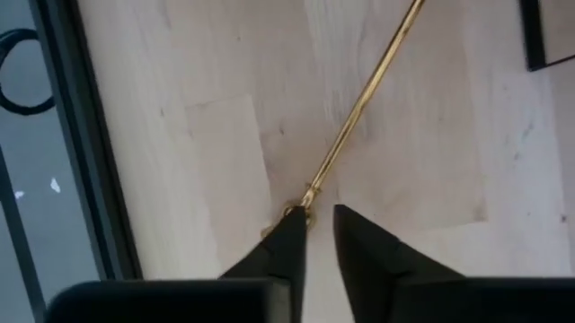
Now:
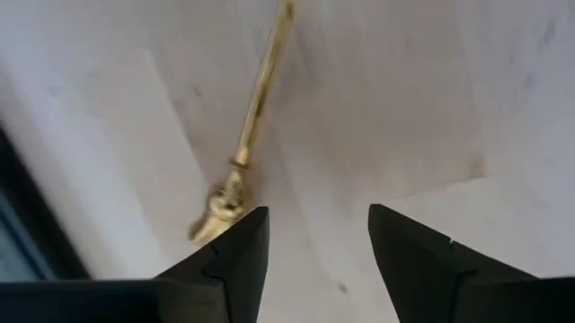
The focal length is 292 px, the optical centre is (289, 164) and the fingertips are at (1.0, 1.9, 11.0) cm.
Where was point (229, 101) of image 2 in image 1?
[308, 141]
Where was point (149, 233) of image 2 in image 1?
[212, 240]
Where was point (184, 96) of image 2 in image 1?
[269, 132]
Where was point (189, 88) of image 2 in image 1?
[275, 126]
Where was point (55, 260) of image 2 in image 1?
[124, 257]
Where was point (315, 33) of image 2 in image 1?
[379, 104]
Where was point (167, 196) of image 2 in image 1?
[238, 209]
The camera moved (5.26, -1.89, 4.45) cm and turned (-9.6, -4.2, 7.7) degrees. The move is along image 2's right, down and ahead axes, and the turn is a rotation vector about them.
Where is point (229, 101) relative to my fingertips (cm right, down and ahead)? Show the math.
Same point in image 1: (308, 141)
Lens distortion: small
Corrected for the turn = (308, 141) rotated by (9.6, 4.2, -7.7) degrees = (324, 86)
Shift in x = 324 - 229 = 95 px
Pixels from centre = 324 - 289 = 35 px
Depth = (focal length × move right - pixels from centre × move ahead) / shift = (292 × 5.26 - 35 × 4.45) / 95 = (1535.92 - 155.75) / 95 = 1380.17 / 95 = 14.5 cm
Right of the camera = (x - centre x) × depth / focal length = (229 - 289) × 14.5 / 292 = -3.0 cm
Down from the camera = (y - centre y) × depth / focal length = (101 - 164) × 14.5 / 292 = -3.1 cm
Offset = (right, down, depth) - fingertips = (-3.0, -3.1, 14.5) - (1.0, 1.9, 11.0) = (-4.0, -5.0, 3.5) cm
Would closing now pinch that exact spot? no
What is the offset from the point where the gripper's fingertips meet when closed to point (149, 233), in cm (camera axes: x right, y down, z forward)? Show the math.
Same point in image 1: (212, 240)
Lens distortion: small
Corrected for the turn = (212, 240) rotated by (9.6, 4.2, -7.7) degrees = (244, 197)
Shift in x = 244 - 149 = 95 px
Pixels from centre = 244 - 289 = -45 px
Depth = (focal length × move right - pixels from centre × move ahead) / shift = (292 × 5.26 - (-45) × 4.45) / 95 = (1535.92 - (-200.25)) / 95 = 1736.17 / 95 = 18.3 cm
Right of the camera = (x - centre x) × depth / focal length = (149 - 289) × 18.3 / 292 = -8.8 cm
Down from the camera = (y - centre y) × depth / focal length = (233 - 164) × 18.3 / 292 = 4.3 cm
Offset = (right, down, depth) - fingertips = (-8.8, 4.3, 18.3) - (1.0, 1.9, 11.0) = (-9.8, 2.4, 7.3) cm
Would closing now pinch that exact spot? no
